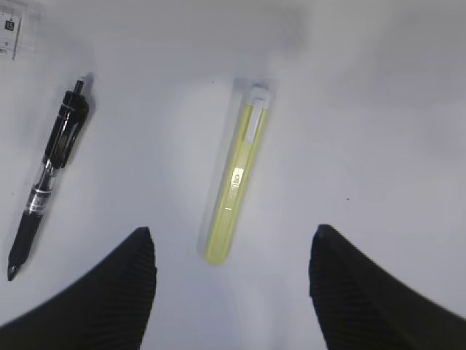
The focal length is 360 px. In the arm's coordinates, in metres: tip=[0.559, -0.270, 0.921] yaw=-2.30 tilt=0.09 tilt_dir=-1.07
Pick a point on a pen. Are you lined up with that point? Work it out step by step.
Pen: at (73, 112)
Spot straight below the gripper: (221, 135)
Gap right in the image ≈ -0.092 m
Gap up in the image ≈ 0.017 m
Image right, in the arm's axes = (cos(yaw), sin(yaw)) = (cos(-2.30), sin(-2.30)) = (-0.666, -0.746)
Image up, in the arm's axes = (-sin(yaw), cos(yaw)) = (0.746, -0.666)
Move = gap right · image right + gap up · image up = -0.092 · (-0.666, -0.746) + 0.017 · (0.746, -0.666) = (0.074, 0.057) m
New position = tip + move = (0.559, -0.270) + (0.074, 0.057) = (0.633, -0.213) m
Length of the move = √(0.074² + 0.057²) = 0.093 m
Lined up (within 0.02 m)? 0.093 ≥ 0.02, so no
